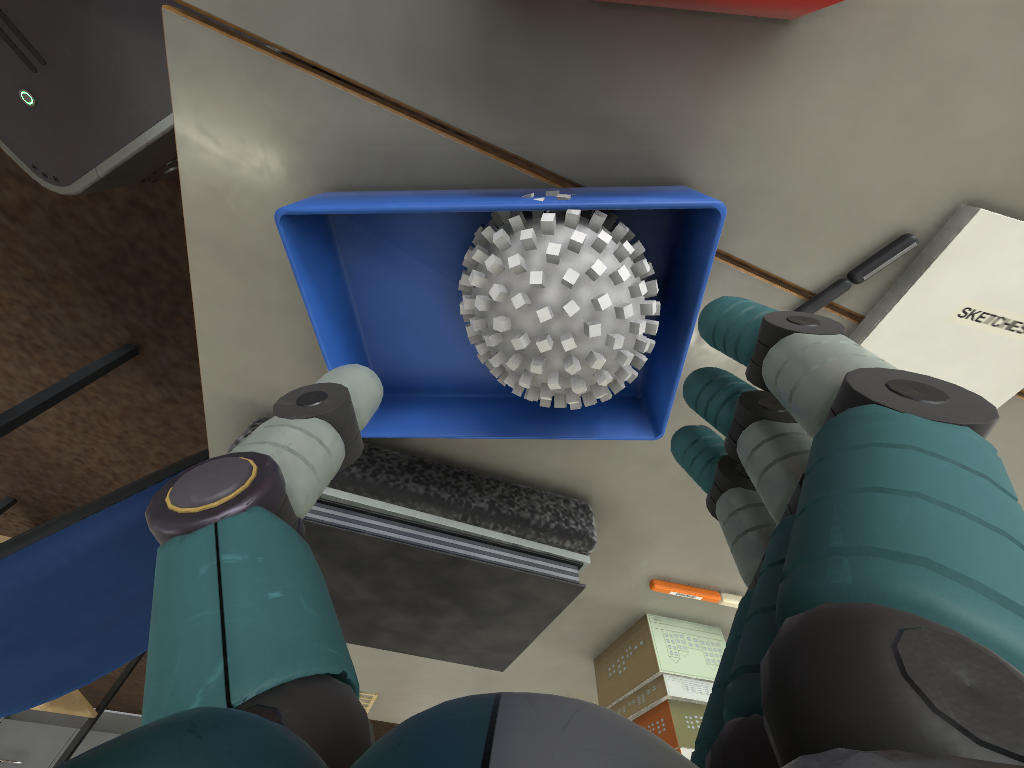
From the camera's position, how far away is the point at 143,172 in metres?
0.727

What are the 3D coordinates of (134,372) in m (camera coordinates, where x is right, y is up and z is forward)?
(-1.235, 0.038, 1.240)

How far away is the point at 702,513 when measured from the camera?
455 mm

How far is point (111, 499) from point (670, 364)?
30.49 inches

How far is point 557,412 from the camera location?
33.7 centimetres

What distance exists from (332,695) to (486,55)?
0.965ft

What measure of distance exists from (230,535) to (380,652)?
810mm

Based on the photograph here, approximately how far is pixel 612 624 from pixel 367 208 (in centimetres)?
69.3

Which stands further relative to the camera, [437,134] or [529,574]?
[529,574]

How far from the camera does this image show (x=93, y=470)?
153.2cm

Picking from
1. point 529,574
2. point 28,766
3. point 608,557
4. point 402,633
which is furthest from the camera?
point 28,766

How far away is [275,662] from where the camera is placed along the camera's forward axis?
0.246 feet

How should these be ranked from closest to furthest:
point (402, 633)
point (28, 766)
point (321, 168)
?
point (321, 168) < point (402, 633) < point (28, 766)

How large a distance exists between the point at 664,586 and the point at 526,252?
522mm

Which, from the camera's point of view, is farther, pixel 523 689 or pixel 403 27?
pixel 523 689

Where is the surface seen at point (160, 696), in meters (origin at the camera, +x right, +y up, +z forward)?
(-0.067, -0.060, 0.072)

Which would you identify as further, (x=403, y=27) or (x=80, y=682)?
(x=80, y=682)

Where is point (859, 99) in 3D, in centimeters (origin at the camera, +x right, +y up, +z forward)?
(20.8, 17.1, 22.7)

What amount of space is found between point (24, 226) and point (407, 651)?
56.78 inches

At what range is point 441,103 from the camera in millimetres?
236

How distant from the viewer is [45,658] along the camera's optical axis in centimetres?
57.6

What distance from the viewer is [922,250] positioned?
274mm

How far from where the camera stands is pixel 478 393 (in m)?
0.358
